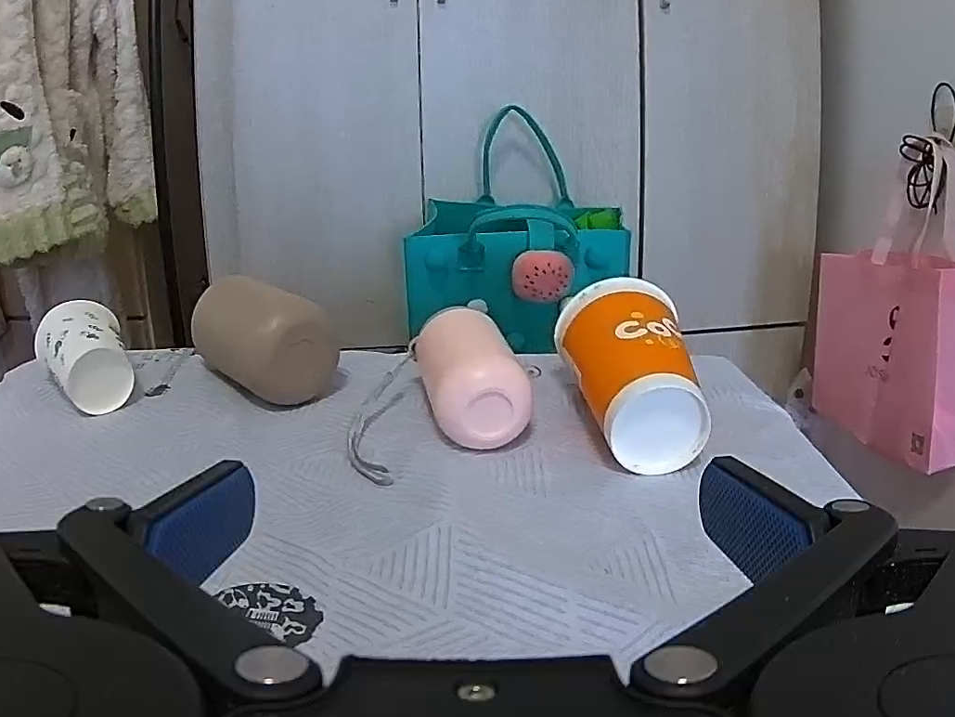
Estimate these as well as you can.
<question>the teal bag at (452, 288) vs the white printed paper cup at (84, 356), which is further away
Tell me briefly.</question>
<answer>That's the teal bag.</answer>
<question>Please work out how wide the pink cup at (477, 379) is. No need to be exact. Tell me briefly.</question>
<answer>6 centimetres</answer>
<question>Which is closer to the camera if you compare the tan cup at (265, 340) and the orange paper cup at (635, 374)? Tell me briefly.</question>
<answer>I'd say the orange paper cup.</answer>
<question>Which one is more distant from the lens: the pink cup at (477, 379) or the pink bag at (895, 354)? Tell me briefly.</question>
<answer>The pink bag is deeper.</answer>
